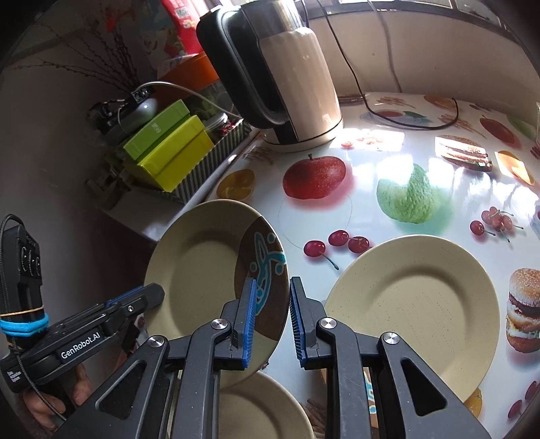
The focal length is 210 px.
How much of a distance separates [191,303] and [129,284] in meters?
0.953

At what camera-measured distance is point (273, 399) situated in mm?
117

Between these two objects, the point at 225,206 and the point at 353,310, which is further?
the point at 225,206

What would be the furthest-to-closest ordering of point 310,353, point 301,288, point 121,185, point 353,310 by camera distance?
point 121,185
point 353,310
point 301,288
point 310,353

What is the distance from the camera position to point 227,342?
7.2 centimetres

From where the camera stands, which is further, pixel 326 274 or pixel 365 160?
pixel 365 160

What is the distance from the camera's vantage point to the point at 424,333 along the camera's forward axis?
0.104m

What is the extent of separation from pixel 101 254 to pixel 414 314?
1.051m

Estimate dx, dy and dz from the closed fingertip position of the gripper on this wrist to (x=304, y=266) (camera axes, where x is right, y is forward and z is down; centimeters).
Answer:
(3.1, 5.7, -0.3)

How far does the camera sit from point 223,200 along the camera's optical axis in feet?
0.527

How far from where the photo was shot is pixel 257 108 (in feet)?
0.651

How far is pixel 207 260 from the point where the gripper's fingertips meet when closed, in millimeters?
59

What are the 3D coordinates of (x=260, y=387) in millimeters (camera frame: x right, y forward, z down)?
(-7, 126, 121)

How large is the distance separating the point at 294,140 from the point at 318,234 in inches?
6.17

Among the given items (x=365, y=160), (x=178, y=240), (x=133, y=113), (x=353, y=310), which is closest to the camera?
(x=353, y=310)

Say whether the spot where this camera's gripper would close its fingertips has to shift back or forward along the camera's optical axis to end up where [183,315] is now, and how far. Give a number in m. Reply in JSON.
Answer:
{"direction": "forward", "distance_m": 0.020}

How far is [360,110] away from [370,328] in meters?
0.354

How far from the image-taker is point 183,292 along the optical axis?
15.7cm

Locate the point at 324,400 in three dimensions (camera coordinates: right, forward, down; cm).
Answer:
(4.1, 11.1, 12.7)

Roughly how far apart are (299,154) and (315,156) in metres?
0.027

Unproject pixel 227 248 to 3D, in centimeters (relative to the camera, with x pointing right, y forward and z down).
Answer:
(-3.1, 15.3, 1.4)

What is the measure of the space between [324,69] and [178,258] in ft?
0.987

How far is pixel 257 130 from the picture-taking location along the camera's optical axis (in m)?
0.431

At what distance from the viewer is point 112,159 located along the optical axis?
22.60 inches

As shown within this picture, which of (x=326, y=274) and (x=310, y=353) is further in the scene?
(x=326, y=274)

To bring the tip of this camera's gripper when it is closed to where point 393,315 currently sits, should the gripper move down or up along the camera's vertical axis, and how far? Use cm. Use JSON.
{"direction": "down", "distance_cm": 2.6}

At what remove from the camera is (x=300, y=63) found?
197 mm
